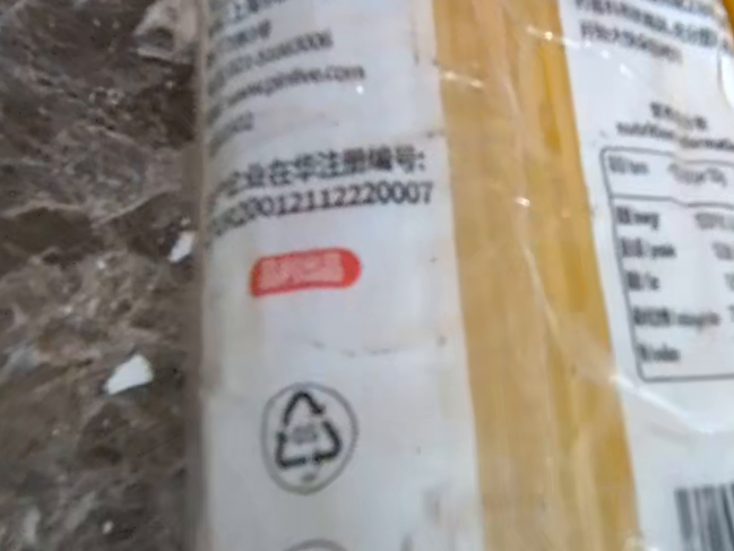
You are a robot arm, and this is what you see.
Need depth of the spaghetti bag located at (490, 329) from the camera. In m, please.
~0.081 m
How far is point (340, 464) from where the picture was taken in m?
~0.077 m
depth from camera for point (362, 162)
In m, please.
~0.091 m
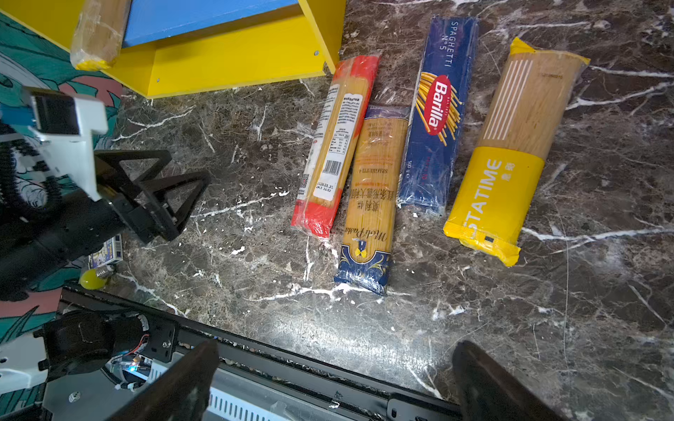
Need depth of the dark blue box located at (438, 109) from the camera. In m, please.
~0.330 m
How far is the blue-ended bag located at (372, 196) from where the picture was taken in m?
~0.350 m
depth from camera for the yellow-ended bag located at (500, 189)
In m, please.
~0.303 m
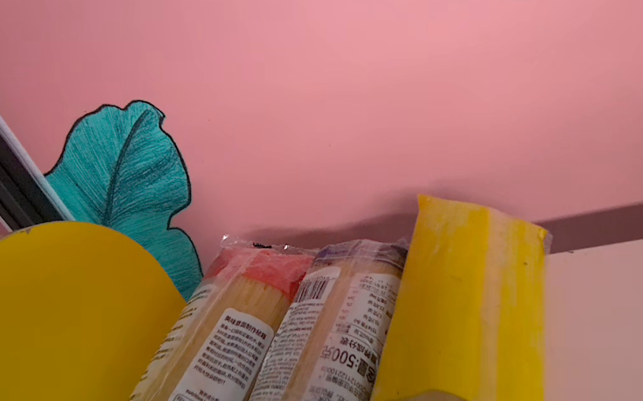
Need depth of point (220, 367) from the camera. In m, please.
~0.236 m
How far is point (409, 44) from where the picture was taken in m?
~0.313 m
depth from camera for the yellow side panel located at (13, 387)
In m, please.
~0.210 m
